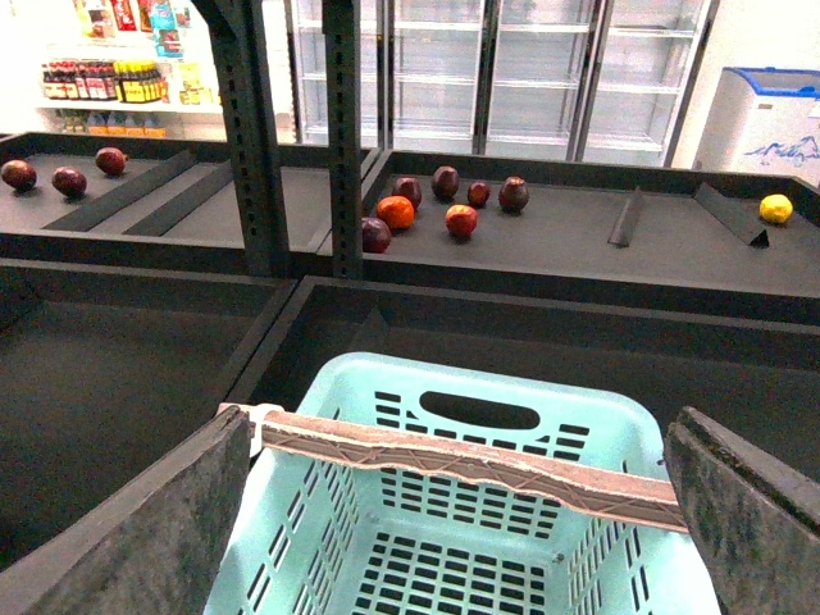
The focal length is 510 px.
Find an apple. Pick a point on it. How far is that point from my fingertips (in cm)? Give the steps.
Where the fingertips would meet: at (454, 421), depth ≈ 10.2 cm
Apple: at (461, 222), depth ≈ 118.8 cm
Ahead = object depth - fingertip depth = 118.8 - 10.2 = 108.6 cm
Right of the fingertips ≈ 11.3 cm
Down from the fingertips ≈ -23.4 cm
Distance = sqrt(ahead^2 + right^2 + down^2) = sqrt(108.6^2 + 11.3^2 + (-23.4)^2) = 111.7 cm
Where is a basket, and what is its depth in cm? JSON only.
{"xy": [513, 386], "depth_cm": 43.5}
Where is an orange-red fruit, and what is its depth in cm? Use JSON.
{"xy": [395, 212], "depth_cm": 121.2}
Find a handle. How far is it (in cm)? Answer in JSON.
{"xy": [474, 465], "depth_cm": 25.9}
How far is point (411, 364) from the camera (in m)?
0.454
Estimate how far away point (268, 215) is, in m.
0.829
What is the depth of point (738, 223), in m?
1.272
